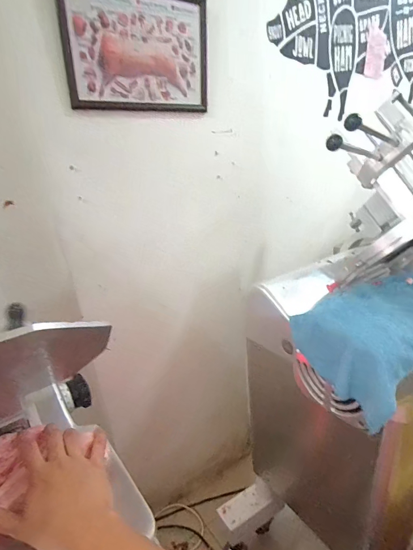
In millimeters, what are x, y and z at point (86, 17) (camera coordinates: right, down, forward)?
(-234, -502, 681)

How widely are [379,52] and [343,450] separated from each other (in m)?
1.463

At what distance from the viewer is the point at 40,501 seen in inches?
14.67

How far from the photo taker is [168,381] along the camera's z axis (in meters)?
1.079

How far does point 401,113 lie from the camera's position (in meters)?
1.018

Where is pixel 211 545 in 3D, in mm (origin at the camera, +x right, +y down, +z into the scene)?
(15, 891, 1052)

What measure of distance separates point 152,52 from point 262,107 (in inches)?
16.83

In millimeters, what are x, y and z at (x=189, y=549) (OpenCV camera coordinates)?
(-56, 907, 1054)

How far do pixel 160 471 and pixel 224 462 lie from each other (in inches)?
12.19

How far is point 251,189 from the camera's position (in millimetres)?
1130

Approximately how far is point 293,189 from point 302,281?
592 mm

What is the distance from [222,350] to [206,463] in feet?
1.486

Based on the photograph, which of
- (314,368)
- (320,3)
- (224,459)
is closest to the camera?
(314,368)

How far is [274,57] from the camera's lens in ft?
3.546

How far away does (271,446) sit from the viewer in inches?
43.94

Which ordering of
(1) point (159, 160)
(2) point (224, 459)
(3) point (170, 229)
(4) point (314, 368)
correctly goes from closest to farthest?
(4) point (314, 368) < (1) point (159, 160) < (3) point (170, 229) < (2) point (224, 459)

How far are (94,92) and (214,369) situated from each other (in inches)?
35.15

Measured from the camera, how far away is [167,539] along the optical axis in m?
1.088

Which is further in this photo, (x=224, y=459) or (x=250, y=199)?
(x=224, y=459)

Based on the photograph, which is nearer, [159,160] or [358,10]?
[159,160]

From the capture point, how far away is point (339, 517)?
3.333ft

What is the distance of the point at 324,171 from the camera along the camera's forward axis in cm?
134.8

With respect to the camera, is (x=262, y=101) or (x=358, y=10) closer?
(x=262, y=101)
